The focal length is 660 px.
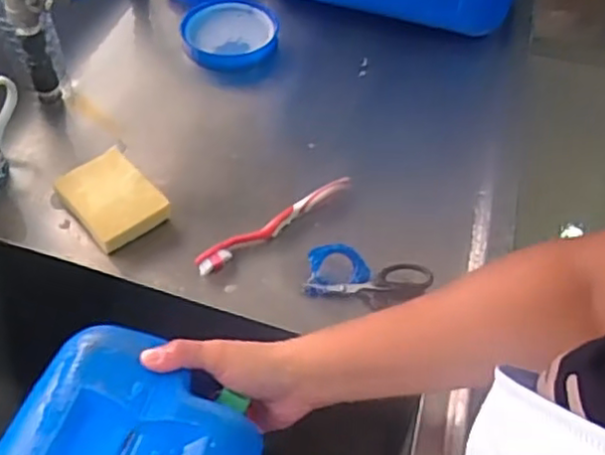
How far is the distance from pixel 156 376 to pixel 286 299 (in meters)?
0.159

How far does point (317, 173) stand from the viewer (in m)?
0.708

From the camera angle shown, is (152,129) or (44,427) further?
(152,129)

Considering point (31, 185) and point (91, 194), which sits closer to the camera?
point (91, 194)

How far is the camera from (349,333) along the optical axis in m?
0.499

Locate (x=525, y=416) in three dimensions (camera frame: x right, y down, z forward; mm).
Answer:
(95, 81, 307)

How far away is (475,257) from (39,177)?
1.566 ft

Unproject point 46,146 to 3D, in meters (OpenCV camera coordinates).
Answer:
(-0.291, -0.091, 0.722)

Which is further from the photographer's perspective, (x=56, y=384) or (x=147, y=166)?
(x=147, y=166)

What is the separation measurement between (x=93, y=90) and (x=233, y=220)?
0.256m

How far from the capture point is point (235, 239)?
2.069 feet

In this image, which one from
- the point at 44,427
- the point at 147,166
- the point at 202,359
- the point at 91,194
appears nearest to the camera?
the point at 44,427

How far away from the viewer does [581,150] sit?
7.035 feet

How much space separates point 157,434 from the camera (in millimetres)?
455

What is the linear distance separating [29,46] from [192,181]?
0.781ft

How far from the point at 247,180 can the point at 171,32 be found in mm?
337

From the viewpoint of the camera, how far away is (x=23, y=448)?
0.434 m

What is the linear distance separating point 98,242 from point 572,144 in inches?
70.05

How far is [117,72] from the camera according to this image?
2.611ft

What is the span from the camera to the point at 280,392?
0.501 meters

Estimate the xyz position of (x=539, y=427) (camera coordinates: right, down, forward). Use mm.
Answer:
(98, 83, 297)

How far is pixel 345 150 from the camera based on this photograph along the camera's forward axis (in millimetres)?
733

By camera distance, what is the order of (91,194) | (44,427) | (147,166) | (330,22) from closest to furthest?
(44,427), (91,194), (147,166), (330,22)
